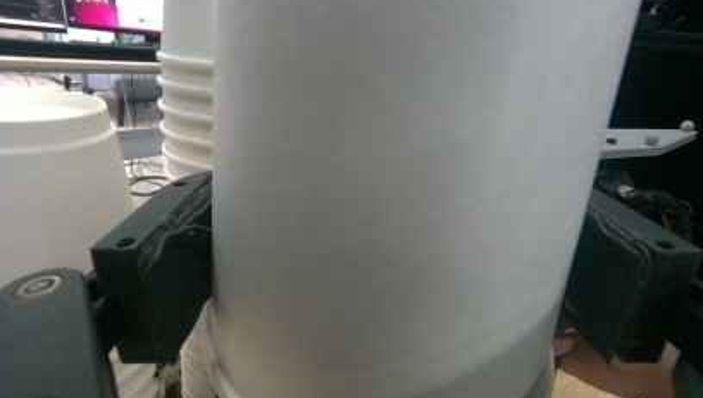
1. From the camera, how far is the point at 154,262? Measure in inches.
Estimated at 3 inches.
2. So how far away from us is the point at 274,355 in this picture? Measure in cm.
It's 7 centimetres away.
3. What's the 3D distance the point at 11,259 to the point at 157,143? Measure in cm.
roughly 188 centimetres
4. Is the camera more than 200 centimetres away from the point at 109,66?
No
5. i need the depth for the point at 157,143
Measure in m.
Somewhere near 1.80 metres.
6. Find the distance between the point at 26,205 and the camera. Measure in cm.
Estimated at 14 centimetres.
